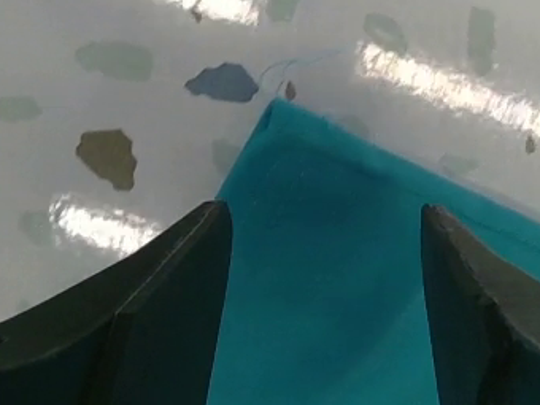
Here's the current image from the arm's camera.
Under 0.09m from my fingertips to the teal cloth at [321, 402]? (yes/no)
yes
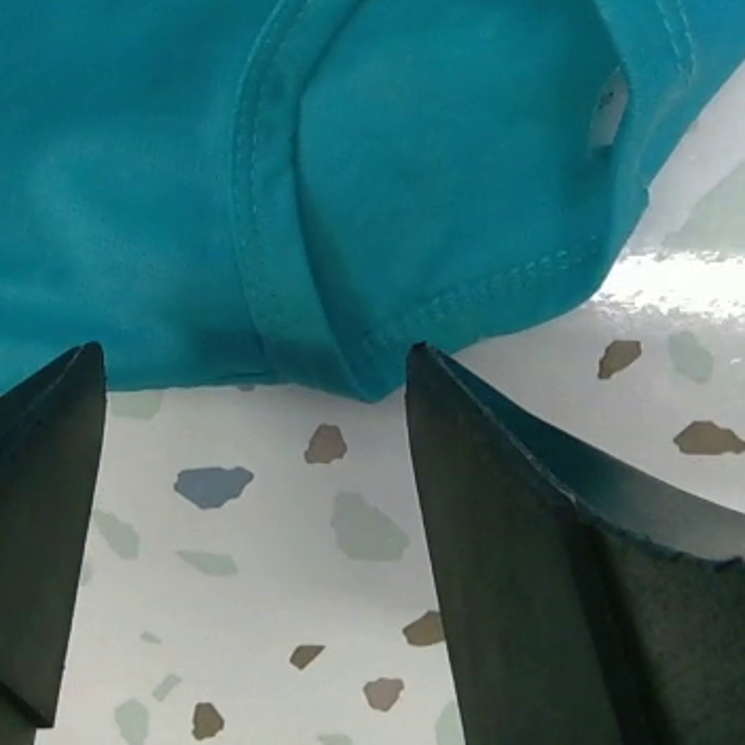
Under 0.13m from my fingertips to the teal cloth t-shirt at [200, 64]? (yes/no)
yes
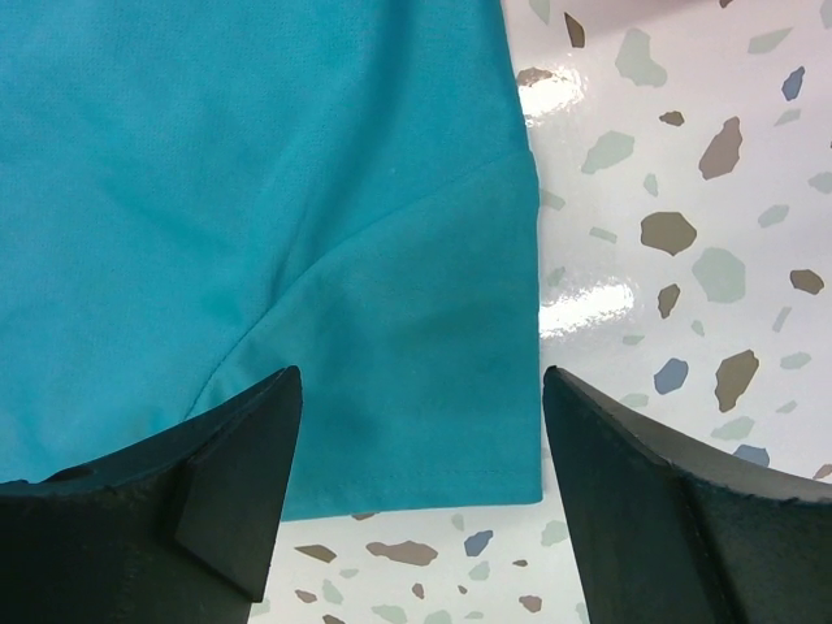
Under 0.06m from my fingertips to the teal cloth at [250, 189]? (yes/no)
no
